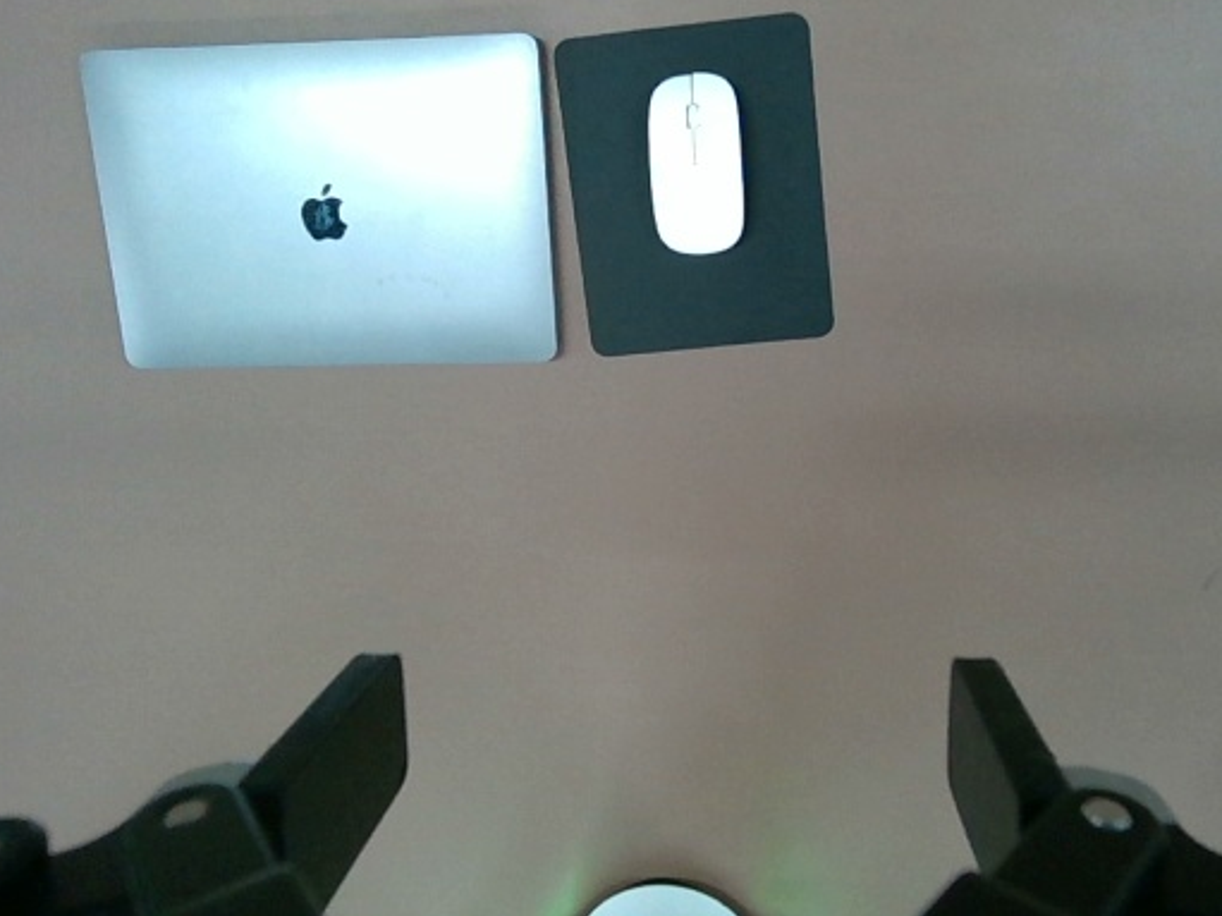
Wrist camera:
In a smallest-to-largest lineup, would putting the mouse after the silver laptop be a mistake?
yes
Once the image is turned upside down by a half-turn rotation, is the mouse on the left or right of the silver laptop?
left
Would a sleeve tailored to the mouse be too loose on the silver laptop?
no
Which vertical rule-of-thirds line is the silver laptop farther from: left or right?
right
